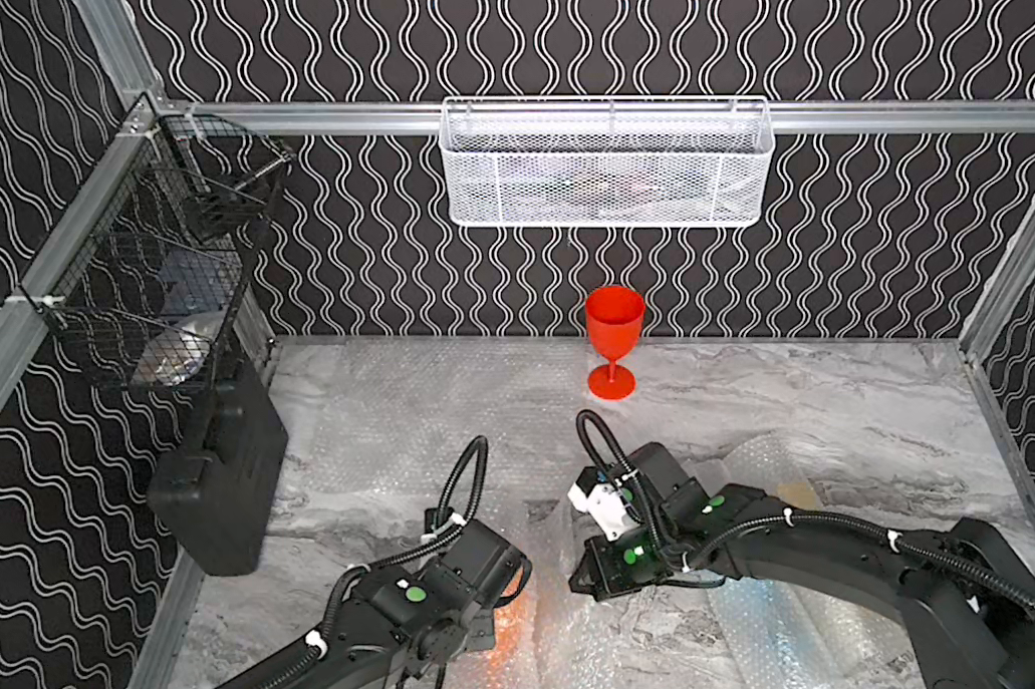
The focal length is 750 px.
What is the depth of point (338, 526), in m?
1.016
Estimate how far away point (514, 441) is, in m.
1.104
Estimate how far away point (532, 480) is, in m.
1.054
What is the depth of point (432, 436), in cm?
109.9
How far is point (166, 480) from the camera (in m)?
0.834
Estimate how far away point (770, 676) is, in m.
0.807
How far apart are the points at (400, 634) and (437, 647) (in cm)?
4.5
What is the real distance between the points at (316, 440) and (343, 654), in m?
0.603
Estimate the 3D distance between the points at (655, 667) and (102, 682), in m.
0.650
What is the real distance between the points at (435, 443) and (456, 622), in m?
0.513
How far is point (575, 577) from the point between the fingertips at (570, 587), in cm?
2.4
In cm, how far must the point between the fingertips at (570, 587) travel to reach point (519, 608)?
6.6
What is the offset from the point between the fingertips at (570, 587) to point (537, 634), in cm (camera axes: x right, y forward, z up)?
-3.9, -0.6, -5.4
